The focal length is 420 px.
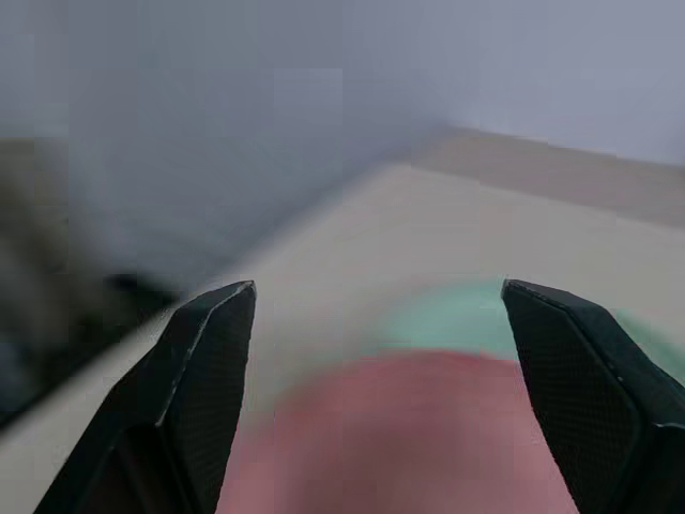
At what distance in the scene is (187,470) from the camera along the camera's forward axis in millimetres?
62

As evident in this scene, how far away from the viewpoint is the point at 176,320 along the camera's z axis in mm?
74

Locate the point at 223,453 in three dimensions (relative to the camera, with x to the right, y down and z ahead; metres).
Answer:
(-0.021, 0.035, 0.076)

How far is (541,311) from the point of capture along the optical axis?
8.5cm

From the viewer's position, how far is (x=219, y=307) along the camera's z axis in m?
0.080

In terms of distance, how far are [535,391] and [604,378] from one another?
0.93 inches

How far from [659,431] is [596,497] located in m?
0.018

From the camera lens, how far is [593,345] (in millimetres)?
68

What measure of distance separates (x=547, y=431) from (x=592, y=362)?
2.2cm

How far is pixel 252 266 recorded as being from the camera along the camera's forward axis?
1.100 ft

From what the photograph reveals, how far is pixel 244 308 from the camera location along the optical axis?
94 mm

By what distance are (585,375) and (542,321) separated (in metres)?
0.017

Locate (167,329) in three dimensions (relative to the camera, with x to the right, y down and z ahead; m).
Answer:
(-0.030, 0.012, 0.072)

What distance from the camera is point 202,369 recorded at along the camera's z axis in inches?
2.70

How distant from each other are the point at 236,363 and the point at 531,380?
6.1cm

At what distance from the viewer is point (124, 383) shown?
62 mm

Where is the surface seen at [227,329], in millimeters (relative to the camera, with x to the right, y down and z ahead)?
(-22, 14, 82)
